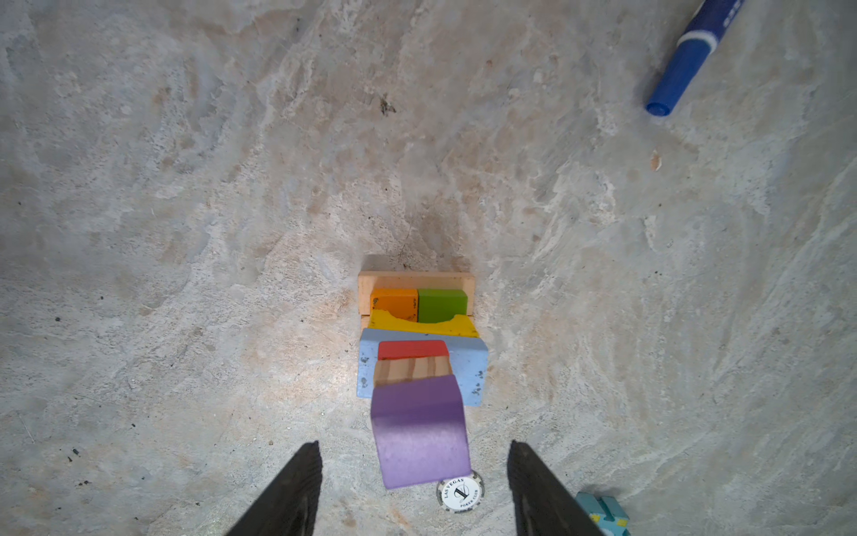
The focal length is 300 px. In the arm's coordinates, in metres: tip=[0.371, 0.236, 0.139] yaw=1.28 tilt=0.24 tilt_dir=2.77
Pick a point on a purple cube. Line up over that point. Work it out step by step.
Purple cube: at (420, 431)
Spot straight below the gripper: (408, 451)
Gap right in the picture ≈ 0.004 m
Gap up in the picture ≈ 0.007 m
Picture right, in the arm's axes = (cos(yaw), sin(yaw)) = (cos(1.28), sin(1.28)) = (0.287, 0.958)
Picture up, in the arm's axes = (-sin(yaw), cos(yaw)) = (-0.958, 0.287)
Move = gap right * picture right + gap up * picture up = 0.004 * (0.287, 0.958) + 0.007 * (-0.958, 0.287) = (-0.006, 0.006) m
Target = tip + move = (0.371, 0.236) + (-0.006, 0.006) = (0.365, 0.242) m
Length of the move = sqrt((-0.006)^2 + 0.006^2) = 0.008 m
Lined up before moving (within 0.02 m)? 0.008 < 0.02, so yes
